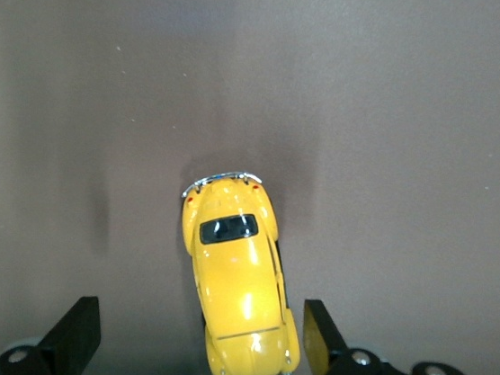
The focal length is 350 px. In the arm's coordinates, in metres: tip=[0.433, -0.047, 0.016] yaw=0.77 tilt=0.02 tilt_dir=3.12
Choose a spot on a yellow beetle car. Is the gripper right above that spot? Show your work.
Yellow beetle car: pixel (228, 219)
Where the gripper would land: (204, 307)
Error right in the image: about 0.012 m
Error up in the image: about 0.044 m
Image right, in the arm's axes = (cos(yaw), sin(yaw)) = (cos(0.77), sin(0.77)) = (0.718, 0.696)
Image up, in the arm's axes = (-sin(yaw), cos(yaw)) = (-0.696, 0.718)
Move = error right * image right + error up * image up = 0.012 * (0.718, 0.696) + 0.044 * (-0.696, 0.718) = (-0.022, 0.040) m
Goal = tip + move = (0.433, -0.047) + (-0.022, 0.040) = (0.411, -0.007) m
Length of the move = sqrt((-0.022)^2 + 0.040^2) = 0.046 m
Lined up (within 0.02 m)? 0.046 >= 0.02, so no
